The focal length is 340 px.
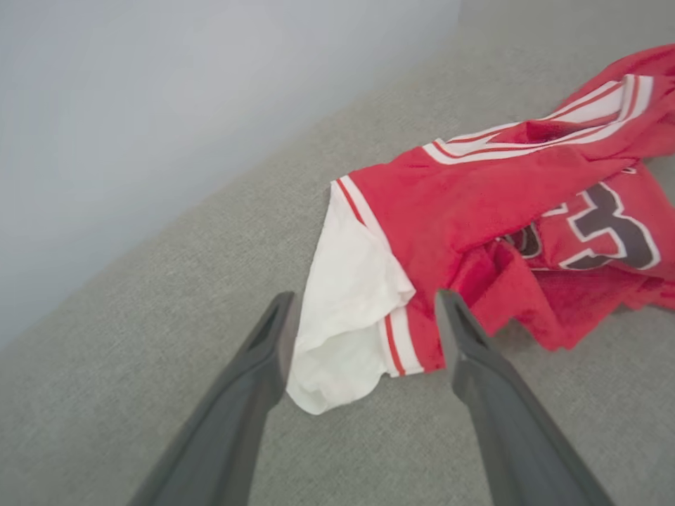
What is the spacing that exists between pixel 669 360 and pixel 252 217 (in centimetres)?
30.9

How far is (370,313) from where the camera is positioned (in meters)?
0.206

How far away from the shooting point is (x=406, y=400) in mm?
194

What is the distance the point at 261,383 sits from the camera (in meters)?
0.076

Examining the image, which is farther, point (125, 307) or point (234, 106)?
point (234, 106)

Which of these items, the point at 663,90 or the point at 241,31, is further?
the point at 241,31

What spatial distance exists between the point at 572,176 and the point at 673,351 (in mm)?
131

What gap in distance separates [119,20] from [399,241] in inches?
12.23

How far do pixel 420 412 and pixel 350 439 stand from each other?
0.043 meters

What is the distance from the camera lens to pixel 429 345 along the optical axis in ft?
0.613

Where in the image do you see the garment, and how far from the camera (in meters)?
(472, 204), 0.198 meters

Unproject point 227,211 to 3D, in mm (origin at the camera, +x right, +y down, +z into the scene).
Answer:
(-91, -34, 298)

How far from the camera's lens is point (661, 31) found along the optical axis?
366 millimetres

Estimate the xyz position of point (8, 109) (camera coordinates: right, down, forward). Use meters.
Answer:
(-0.270, -0.118, 0.300)

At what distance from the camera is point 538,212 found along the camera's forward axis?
187 mm

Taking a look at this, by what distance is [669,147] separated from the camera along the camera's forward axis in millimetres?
210

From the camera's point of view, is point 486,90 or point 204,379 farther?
point 486,90

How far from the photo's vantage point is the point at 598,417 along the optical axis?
0.177m
